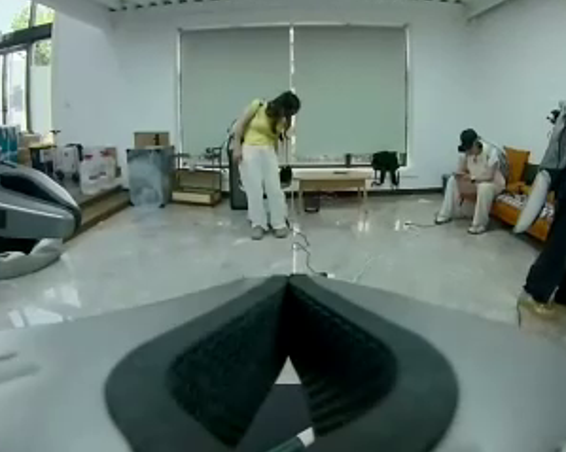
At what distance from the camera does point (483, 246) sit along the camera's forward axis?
8.281ft

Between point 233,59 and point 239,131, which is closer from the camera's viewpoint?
point 239,131

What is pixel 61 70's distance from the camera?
12.151 feet

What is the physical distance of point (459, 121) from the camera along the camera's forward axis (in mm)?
3777

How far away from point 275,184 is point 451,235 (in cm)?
193.7

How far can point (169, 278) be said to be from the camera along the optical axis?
2.318 m

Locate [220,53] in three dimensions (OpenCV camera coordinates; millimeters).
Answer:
(-967, -2500, 3644)

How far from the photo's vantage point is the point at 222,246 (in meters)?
2.866

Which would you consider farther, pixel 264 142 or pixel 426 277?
pixel 264 142

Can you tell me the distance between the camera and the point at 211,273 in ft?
7.954

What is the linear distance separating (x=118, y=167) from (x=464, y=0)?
6056mm

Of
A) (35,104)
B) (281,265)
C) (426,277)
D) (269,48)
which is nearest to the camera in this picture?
(426,277)

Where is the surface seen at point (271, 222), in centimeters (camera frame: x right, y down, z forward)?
(-12.1, -3.7, 309.9)

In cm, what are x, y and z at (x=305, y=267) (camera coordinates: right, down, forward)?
(19.1, 35.6, 250.8)

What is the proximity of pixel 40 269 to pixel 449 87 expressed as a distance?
5473mm

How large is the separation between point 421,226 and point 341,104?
206.8 cm

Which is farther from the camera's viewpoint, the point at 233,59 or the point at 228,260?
the point at 233,59

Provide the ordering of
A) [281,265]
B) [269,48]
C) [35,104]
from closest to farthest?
1. [281,265]
2. [269,48]
3. [35,104]

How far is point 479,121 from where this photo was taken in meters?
3.625

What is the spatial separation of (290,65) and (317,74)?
0.423 m

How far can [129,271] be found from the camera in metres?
2.369

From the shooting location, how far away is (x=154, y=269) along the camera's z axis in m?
2.429

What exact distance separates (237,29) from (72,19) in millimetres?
3029
